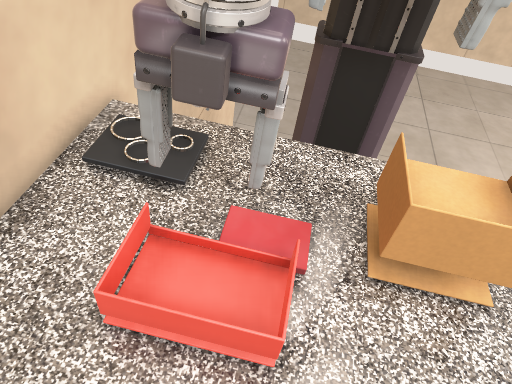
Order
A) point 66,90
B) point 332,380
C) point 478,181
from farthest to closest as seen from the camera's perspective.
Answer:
point 66,90
point 478,181
point 332,380

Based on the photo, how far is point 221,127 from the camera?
558 millimetres

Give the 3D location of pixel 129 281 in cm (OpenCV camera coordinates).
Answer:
(-11.7, 8.3, 35.3)

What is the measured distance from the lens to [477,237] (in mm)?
329

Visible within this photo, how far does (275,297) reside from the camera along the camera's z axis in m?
0.360

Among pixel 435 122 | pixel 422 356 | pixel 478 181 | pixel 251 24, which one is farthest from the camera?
pixel 435 122

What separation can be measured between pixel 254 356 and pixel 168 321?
0.079 metres

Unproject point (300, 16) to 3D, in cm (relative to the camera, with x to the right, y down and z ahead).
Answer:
(38.6, -152.3, 330.8)

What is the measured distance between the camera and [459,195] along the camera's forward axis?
385 mm

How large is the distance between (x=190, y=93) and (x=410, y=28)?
750 millimetres

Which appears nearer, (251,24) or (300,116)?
(251,24)

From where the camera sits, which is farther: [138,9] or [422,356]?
[422,356]

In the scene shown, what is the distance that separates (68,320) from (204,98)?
235mm

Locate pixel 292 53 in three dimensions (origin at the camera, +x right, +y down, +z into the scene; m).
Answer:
(0.277, -1.051, 2.891)

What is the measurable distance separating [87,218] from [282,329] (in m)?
0.247

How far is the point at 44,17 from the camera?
392 mm

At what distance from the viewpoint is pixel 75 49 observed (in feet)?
1.495

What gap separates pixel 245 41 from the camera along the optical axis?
223 millimetres

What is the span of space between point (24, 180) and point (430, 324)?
0.451 metres

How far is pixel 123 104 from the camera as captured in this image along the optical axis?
568 millimetres

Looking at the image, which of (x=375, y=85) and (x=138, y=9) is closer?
(x=138, y=9)

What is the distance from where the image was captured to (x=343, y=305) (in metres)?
0.374

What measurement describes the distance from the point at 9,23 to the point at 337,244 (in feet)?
1.281
